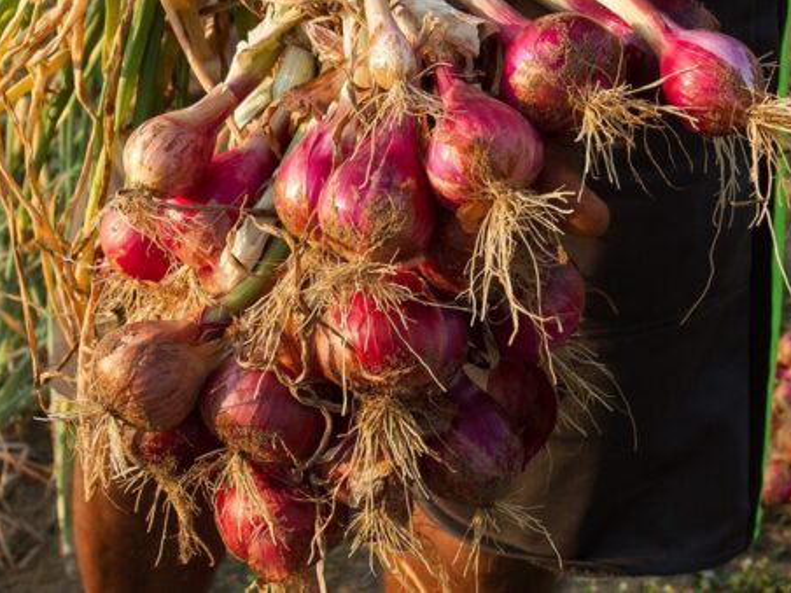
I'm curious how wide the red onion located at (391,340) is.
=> I'd estimate 0.063 m.
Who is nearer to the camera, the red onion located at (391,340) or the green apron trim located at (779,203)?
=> The red onion is closer.
